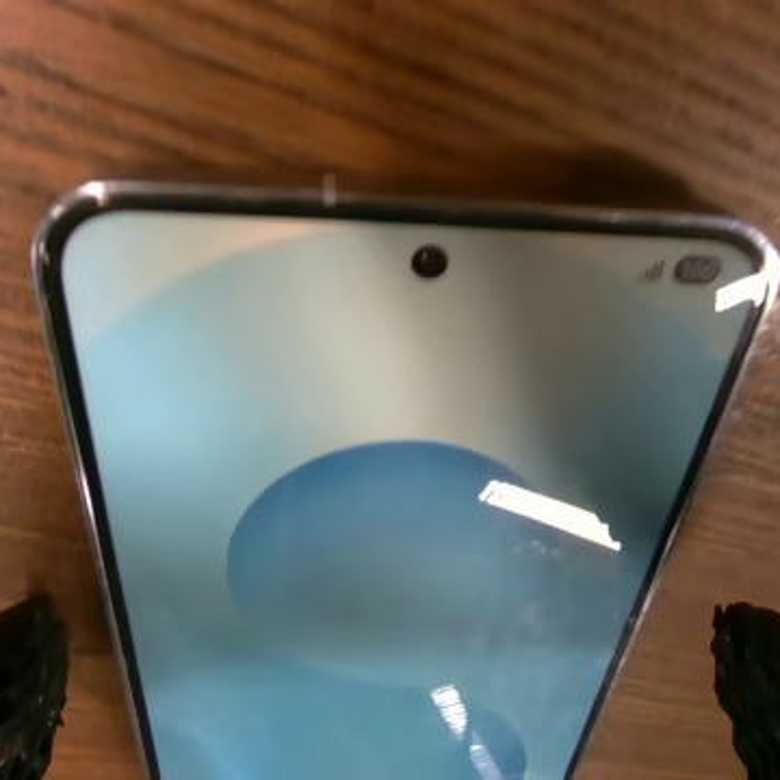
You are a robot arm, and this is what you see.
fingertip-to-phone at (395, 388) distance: 3.9 centimeters
